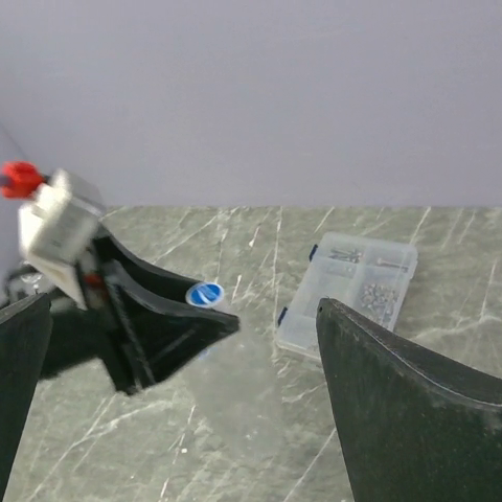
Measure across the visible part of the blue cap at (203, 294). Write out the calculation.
Actual span ≈ 2.9 cm
Edge pixels: (186, 294), (224, 294)
Span in pixels = 224 - 186 = 38 px
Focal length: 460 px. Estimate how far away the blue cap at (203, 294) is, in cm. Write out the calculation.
Depth = focal length * actual span / span in pixels = 460 * 2.9 / 38 = 35.1 cm
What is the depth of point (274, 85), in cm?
65.8
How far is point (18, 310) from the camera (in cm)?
12.8
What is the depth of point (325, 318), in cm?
13.7
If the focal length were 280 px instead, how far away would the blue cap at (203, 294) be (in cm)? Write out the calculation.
Depth = focal length * actual span / span in pixels = 280 * 2.9 / 38 = 21.4 cm
